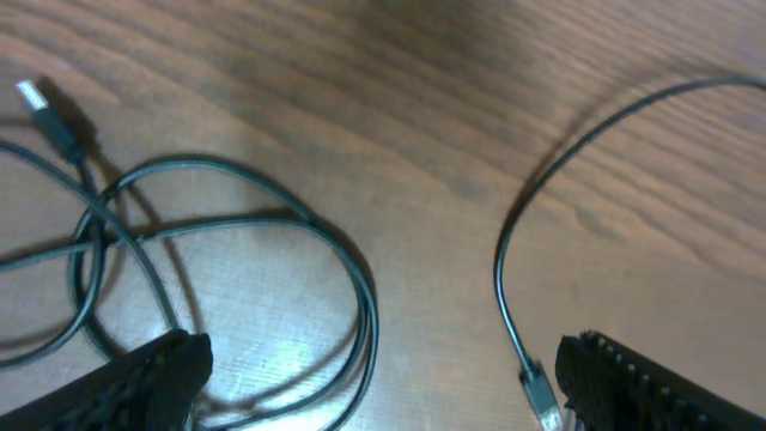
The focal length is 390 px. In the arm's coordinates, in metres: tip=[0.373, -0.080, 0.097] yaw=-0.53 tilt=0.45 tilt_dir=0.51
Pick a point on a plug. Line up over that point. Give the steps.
Plug: pixel (52, 126)
Where the gripper would land: (334, 267)
Error right in the image: about -0.119 m
Error up in the image: about 0.064 m
Image right, in the arm's axes = (cos(yaw), sin(yaw)) = (cos(-0.53), sin(-0.53)) = (0.863, -0.506)
Image up, in the arm's axes = (-sin(yaw), cos(yaw)) = (0.506, 0.863)
Move = error right * image right + error up * image up = -0.119 * (0.863, -0.506) + 0.064 * (0.506, 0.863) = (-0.070, 0.115) m
New position = tip + move = (0.373, -0.080) + (-0.070, 0.115) = (0.303, 0.035) m
Length of the move = sqrt((-0.070)^2 + 0.115^2) = 0.135 m
Lined up before moving (within 0.02 m)? 0.135 >= 0.02, so no
